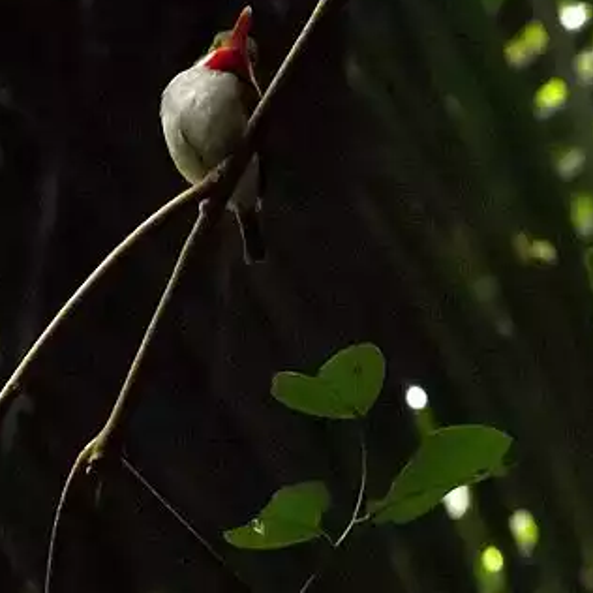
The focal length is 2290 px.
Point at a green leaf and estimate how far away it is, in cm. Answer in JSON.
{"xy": [441, 470], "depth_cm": 89.3}
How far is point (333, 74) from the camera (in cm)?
133.9
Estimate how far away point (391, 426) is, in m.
1.34
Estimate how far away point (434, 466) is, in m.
0.89
